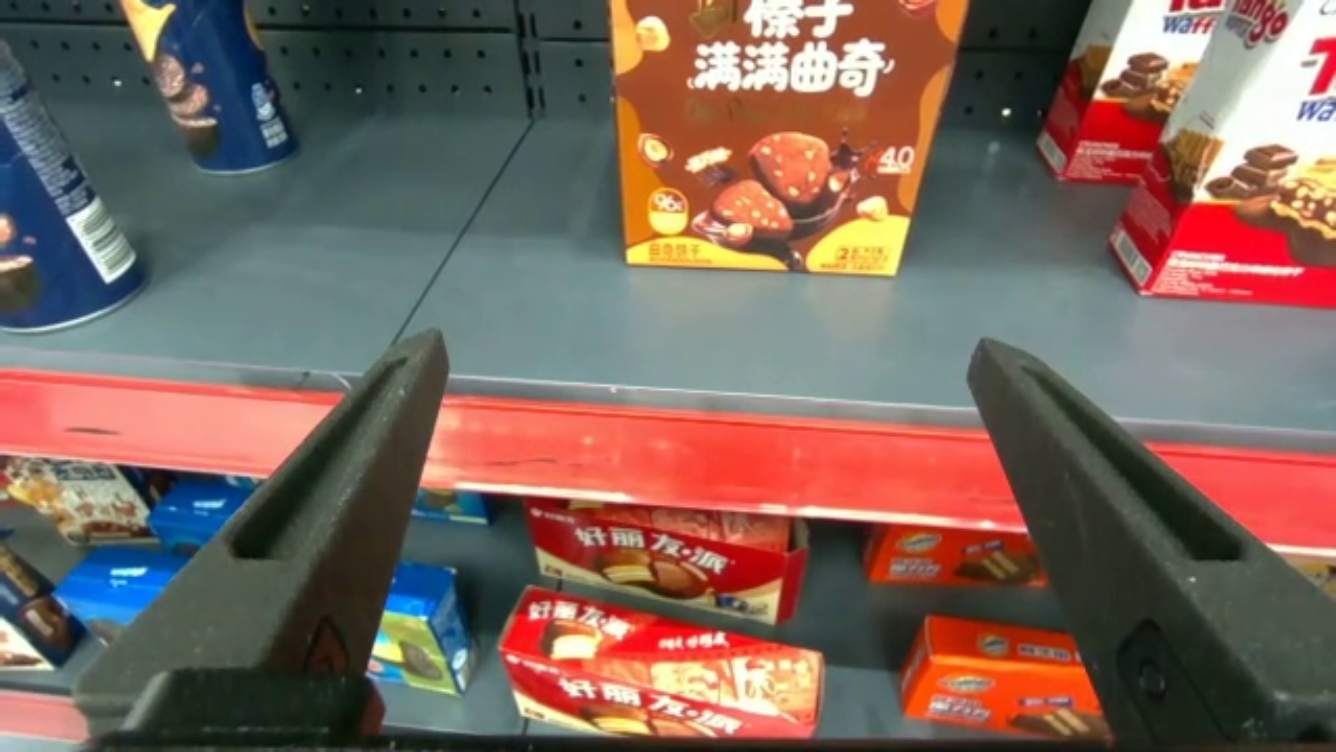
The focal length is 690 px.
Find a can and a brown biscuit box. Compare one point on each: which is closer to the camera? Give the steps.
Can: at (197, 34), depth ≈ 37.4 cm
Brown biscuit box: at (781, 92), depth ≈ 27.4 cm
Depths: 27.4 < 37.4
Closer to the camera: brown biscuit box
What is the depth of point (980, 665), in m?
0.52
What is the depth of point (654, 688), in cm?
49.2
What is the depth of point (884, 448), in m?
0.27
